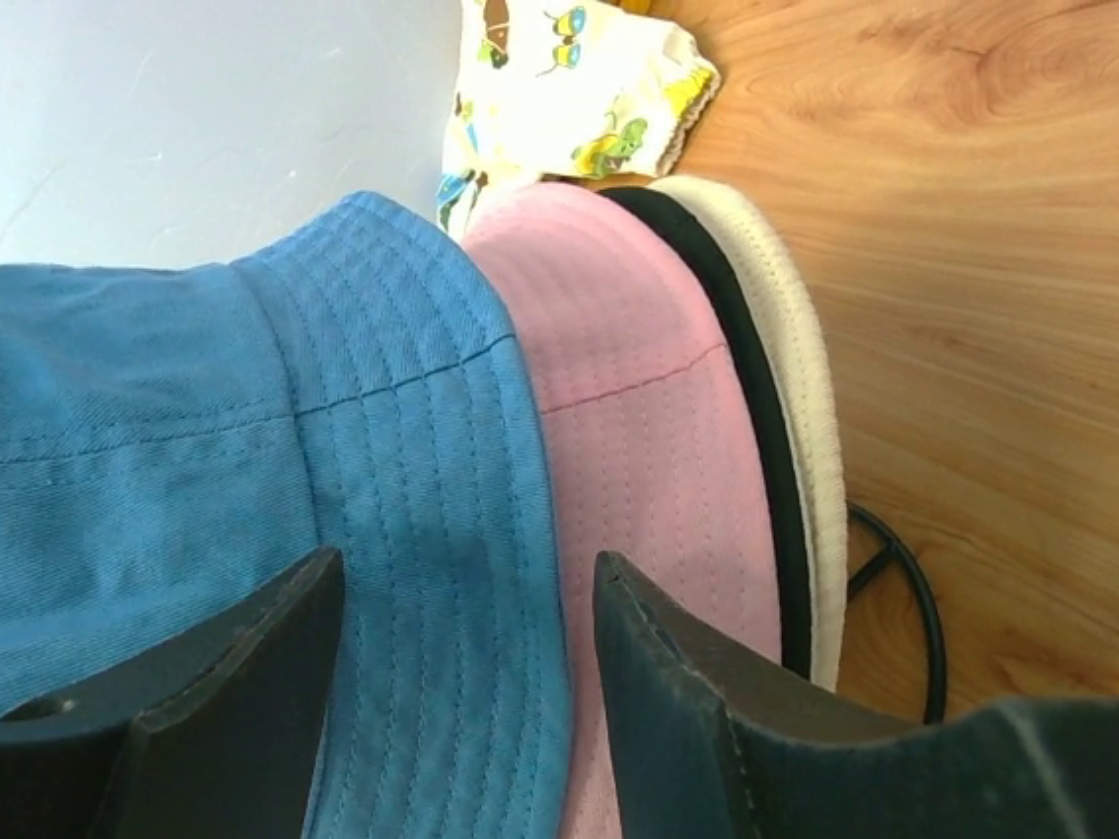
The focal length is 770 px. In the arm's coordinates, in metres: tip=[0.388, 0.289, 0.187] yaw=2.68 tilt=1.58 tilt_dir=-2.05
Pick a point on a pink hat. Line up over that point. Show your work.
Pink hat: pixel (634, 380)
Spot straight below the gripper: (557, 599)
Error right in the image ~ 0.023 m
Error up in the image ~ 0.050 m
Image right, in the arm's axes = (cos(yaw), sin(yaw)) = (cos(2.68), sin(2.68)) = (-0.895, 0.445)
Image up, in the arm's axes = (-sin(yaw), cos(yaw)) = (-0.445, -0.895)
Move = error right * image right + error up * image up = 0.023 * (-0.895, 0.445) + 0.050 * (-0.445, -0.895) = (-0.043, -0.035) m
Target = tip + move = (0.388, 0.289) + (-0.043, -0.035) = (0.345, 0.254) m
Distance to move = sqrt((-0.043)**2 + (-0.035)**2) = 0.055 m
Already lined up (within 0.02 m)? 0.055 >= 0.02, so no
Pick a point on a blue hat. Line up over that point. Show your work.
Blue hat: pixel (113, 449)
Spot straight below the gripper: (557, 599)
Error right in the image ~ -0.025 m
Error up in the image ~ 0.020 m
Image right, in the arm's axes = (cos(yaw), sin(yaw)) = (cos(2.68), sin(2.68)) = (-0.895, 0.445)
Image up, in the arm's axes = (-sin(yaw), cos(yaw)) = (-0.445, -0.895)
Move = error right * image right + error up * image up = -0.025 * (-0.895, 0.445) + 0.020 * (-0.445, -0.895) = (0.013, -0.029) m
Target = tip + move = (0.388, 0.289) + (0.013, -0.029) = (0.401, 0.260) m
Distance to move = sqrt(0.013**2 + (-0.029)**2) = 0.032 m
Already lined up (within 0.02 m)? 0.032 >= 0.02, so no
